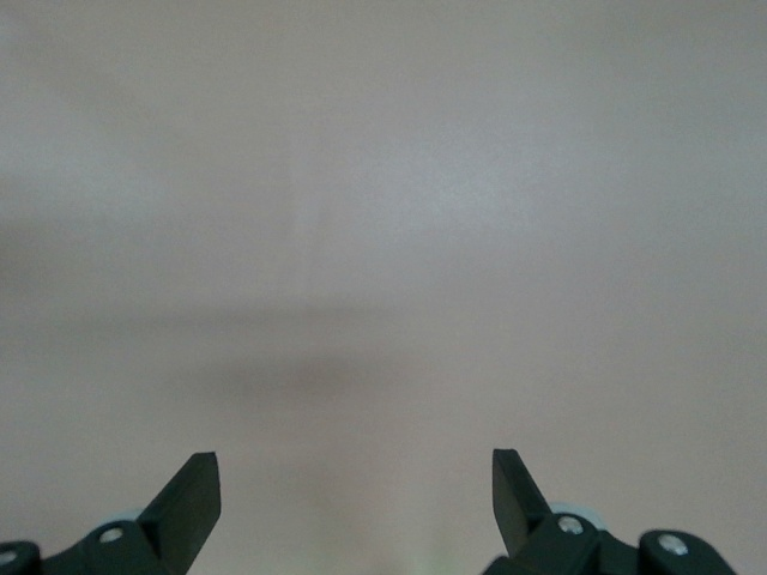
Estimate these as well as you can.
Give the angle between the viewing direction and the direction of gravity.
7°
